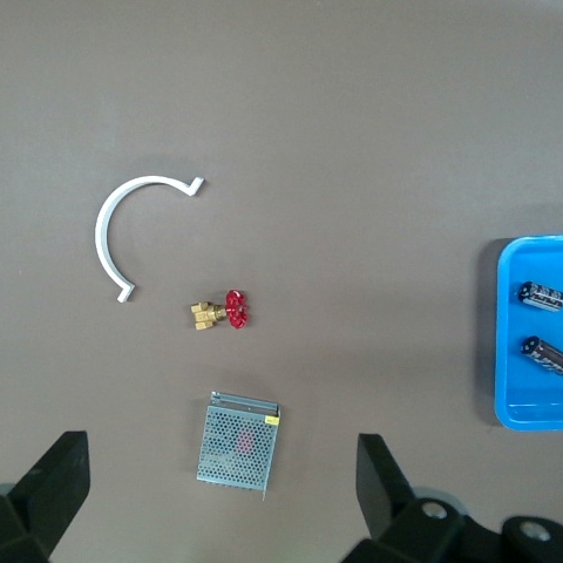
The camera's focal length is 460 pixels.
In the approach direction, what's the distance between the fingertips and the red handwheel, in mm?
430 mm
